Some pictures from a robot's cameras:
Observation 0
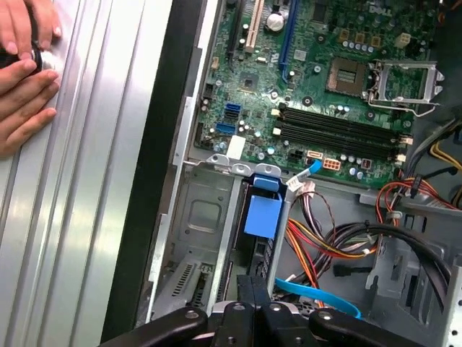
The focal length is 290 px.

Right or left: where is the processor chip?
Right
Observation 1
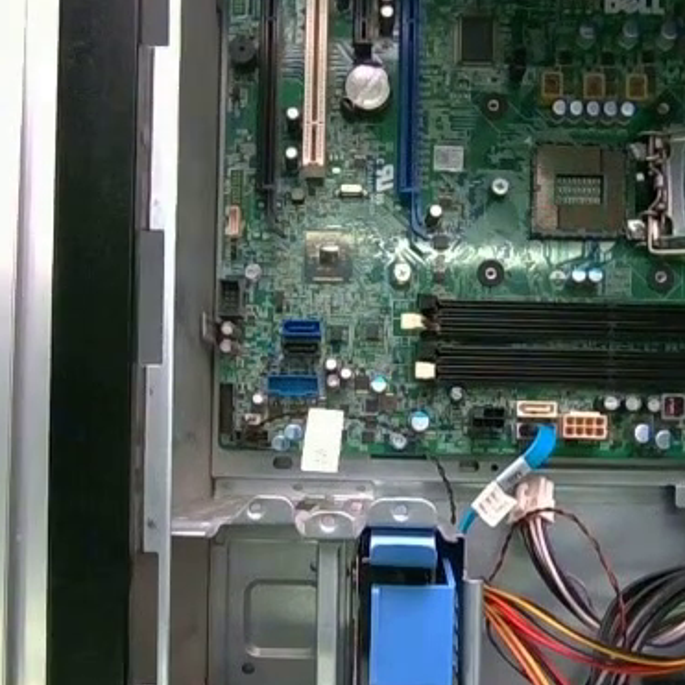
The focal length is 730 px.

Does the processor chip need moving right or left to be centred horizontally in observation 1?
Left
